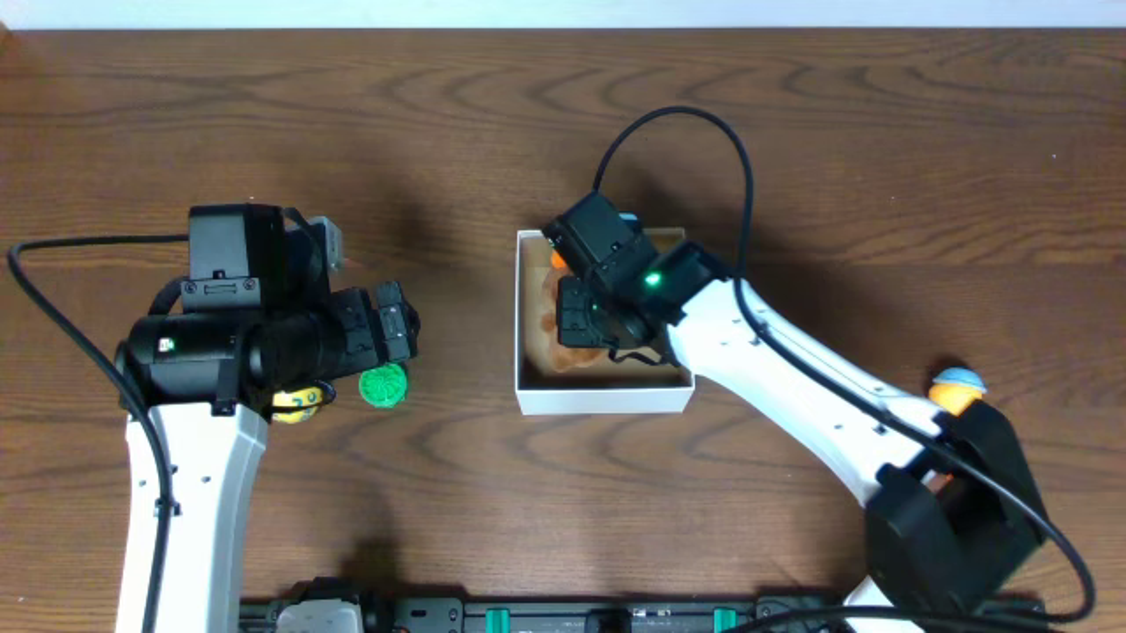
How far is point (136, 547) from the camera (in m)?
0.42
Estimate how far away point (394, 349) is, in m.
0.64
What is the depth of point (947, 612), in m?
0.44
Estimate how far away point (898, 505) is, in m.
0.43
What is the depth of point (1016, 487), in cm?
44.8
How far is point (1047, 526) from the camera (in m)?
0.47
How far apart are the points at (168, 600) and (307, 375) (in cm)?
21.6
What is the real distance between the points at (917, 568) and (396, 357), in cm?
39.9
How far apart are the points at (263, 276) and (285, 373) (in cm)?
7.1
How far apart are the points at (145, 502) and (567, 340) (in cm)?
39.2
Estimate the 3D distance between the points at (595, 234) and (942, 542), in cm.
32.0
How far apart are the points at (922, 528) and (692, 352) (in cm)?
18.6
